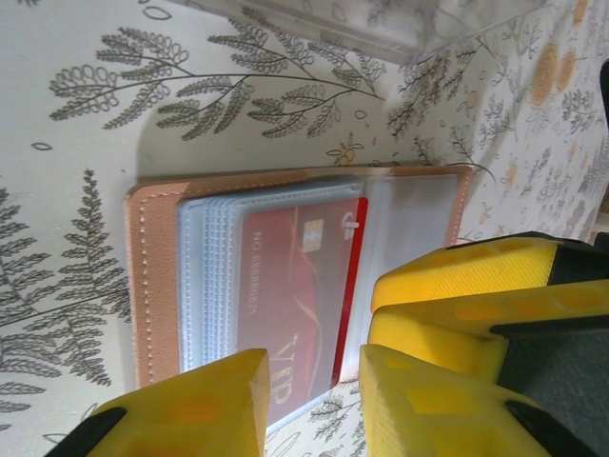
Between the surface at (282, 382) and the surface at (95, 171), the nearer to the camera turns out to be the surface at (95, 171).
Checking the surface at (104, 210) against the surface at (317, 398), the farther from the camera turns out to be the surface at (317, 398).
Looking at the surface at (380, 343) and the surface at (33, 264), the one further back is the surface at (380, 343).
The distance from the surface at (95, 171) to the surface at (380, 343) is 8.7 centimeters.
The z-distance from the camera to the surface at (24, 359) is 8.9 centimeters.
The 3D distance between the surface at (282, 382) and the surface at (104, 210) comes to 8.5 centimeters.
